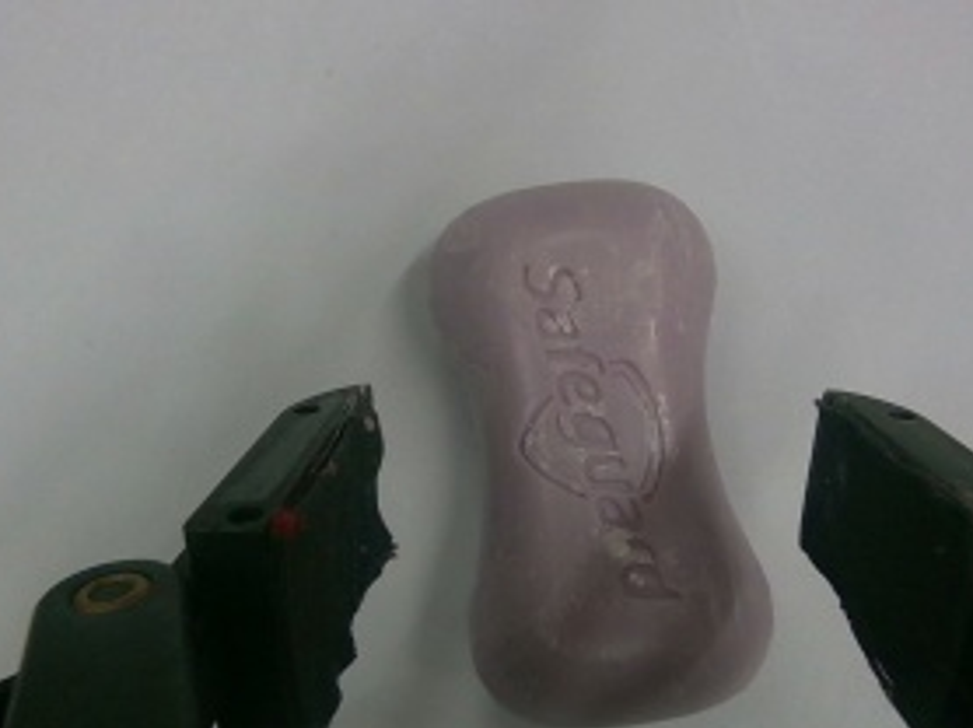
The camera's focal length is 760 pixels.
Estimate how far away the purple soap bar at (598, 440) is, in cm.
12.7
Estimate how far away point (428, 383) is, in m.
0.155
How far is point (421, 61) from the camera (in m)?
0.164
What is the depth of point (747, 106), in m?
0.160
